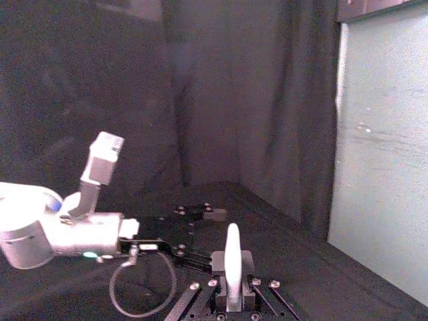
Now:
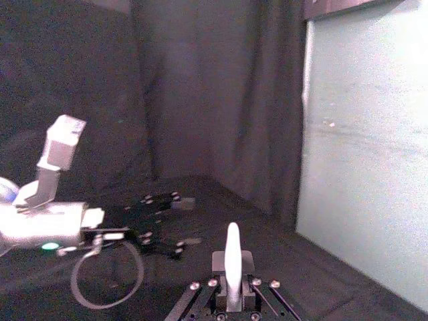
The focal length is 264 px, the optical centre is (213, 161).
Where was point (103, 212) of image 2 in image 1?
[138, 223]
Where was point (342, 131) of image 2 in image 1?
[378, 137]
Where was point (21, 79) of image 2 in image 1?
[62, 91]
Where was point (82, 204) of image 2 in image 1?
[119, 214]
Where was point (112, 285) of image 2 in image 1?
[146, 293]
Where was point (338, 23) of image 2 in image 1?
[375, 23]
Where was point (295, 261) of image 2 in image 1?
[330, 275]
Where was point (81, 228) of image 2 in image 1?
[118, 238]
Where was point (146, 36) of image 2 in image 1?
[177, 45]
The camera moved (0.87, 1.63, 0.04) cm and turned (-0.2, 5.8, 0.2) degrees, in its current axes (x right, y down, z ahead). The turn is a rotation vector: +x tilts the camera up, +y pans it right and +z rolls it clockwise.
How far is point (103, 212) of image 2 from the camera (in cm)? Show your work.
Same point in image 1: (138, 223)
Lens distortion: small
Corrected for the turn = (138, 223) rotated by (0.2, -5.8, -0.2) degrees = (108, 224)
Shift in y = 224 - 212 = 12 px
Pixels from centre = 224 - 161 = 63 px
Depth = (focal length × move down - pixels from centre × move ahead) / shift = (264 × 1.63 - 63 × 0.04) / 12 = (430.32 - 2.52) / 12 = 427.8 / 12 = 35.6 cm
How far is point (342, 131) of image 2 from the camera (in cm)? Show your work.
Same point in image 1: (378, 137)
Lens distortion: small
Corrected for the turn = (378, 137) rotated by (0.2, -5.8, -0.2) degrees = (343, 137)
Shift in y = 137 - 131 = 6 px, too small to triangulate
Depth ≈ 75.1 cm
